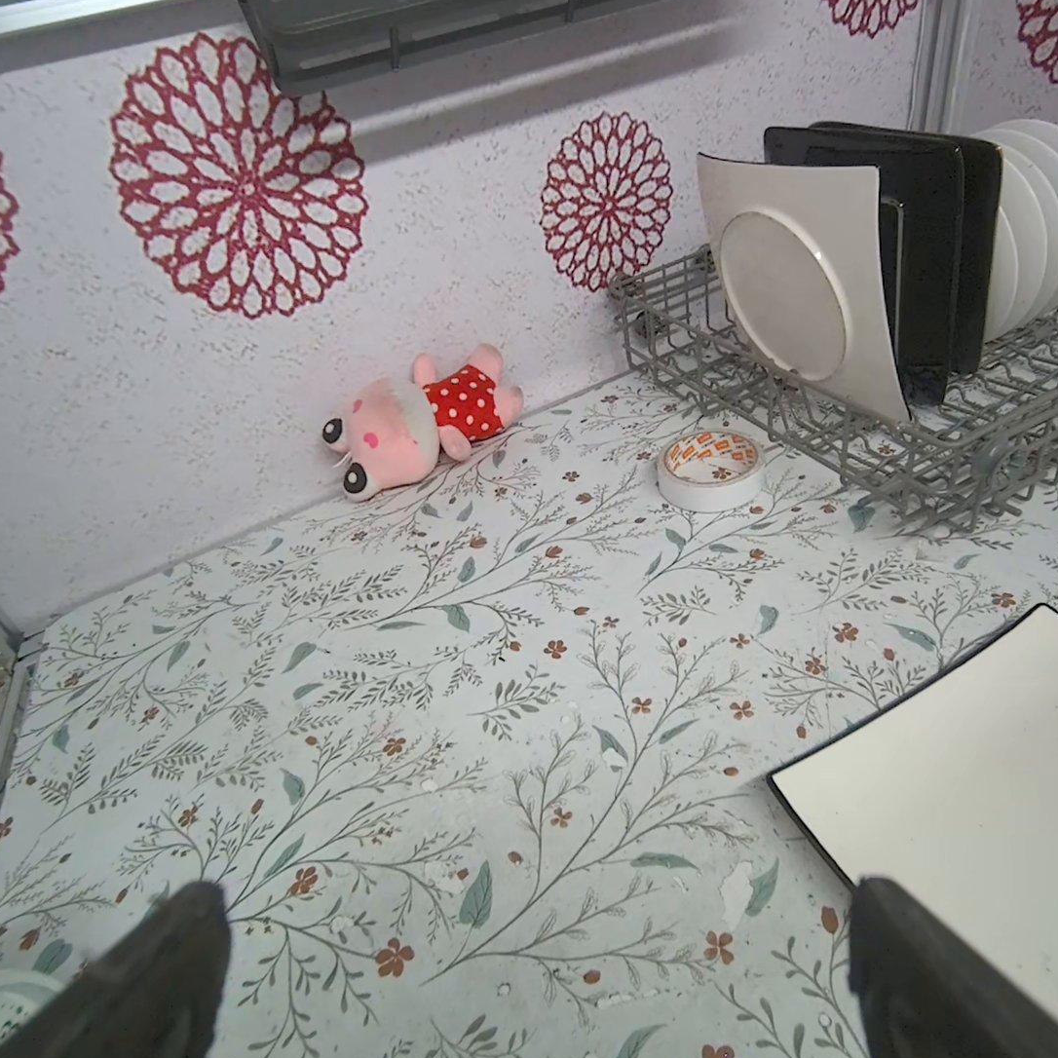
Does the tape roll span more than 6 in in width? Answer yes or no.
no
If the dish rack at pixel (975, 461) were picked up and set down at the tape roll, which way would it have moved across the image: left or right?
left
